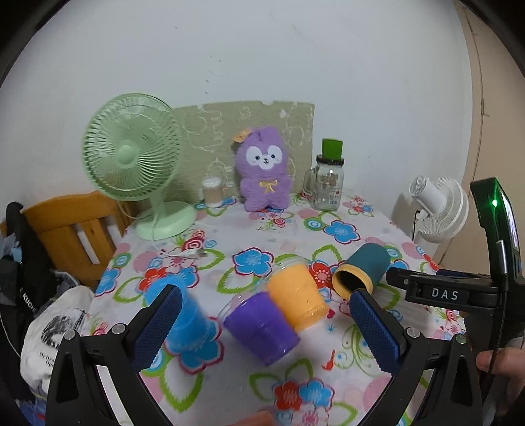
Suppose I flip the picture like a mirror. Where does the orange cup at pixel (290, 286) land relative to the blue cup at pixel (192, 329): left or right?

left

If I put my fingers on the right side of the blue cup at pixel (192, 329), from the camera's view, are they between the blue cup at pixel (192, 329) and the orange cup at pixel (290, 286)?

yes

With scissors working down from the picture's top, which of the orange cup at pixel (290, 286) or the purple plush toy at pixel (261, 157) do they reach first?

the purple plush toy

